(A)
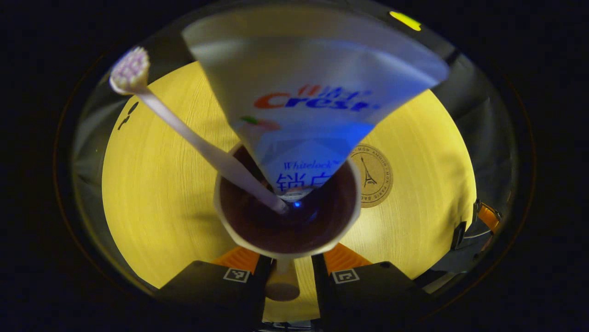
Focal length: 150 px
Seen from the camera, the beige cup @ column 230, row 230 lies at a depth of 6.3 centimetres.
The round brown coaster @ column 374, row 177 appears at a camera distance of 17.4 centimetres.
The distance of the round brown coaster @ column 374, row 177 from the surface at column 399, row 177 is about 4.9 centimetres.
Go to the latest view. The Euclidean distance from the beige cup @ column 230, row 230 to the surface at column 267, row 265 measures 5.4 centimetres.
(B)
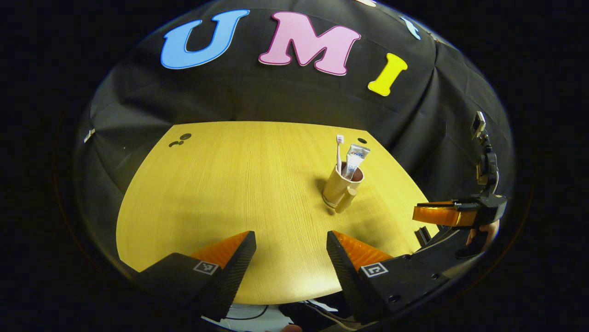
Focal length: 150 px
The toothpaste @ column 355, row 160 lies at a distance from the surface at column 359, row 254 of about 25.5 centimetres.
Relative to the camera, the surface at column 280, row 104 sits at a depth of 56.1 centimetres.
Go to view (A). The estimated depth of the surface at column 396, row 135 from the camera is 19.5 centimetres.
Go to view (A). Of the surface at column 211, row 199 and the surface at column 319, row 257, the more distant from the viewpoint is the surface at column 211, row 199.
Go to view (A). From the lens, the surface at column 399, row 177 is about 17.8 centimetres away.
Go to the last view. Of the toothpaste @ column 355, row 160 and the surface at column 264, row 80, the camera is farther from the surface at column 264, row 80.
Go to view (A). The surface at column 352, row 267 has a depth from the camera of 7.4 centimetres.
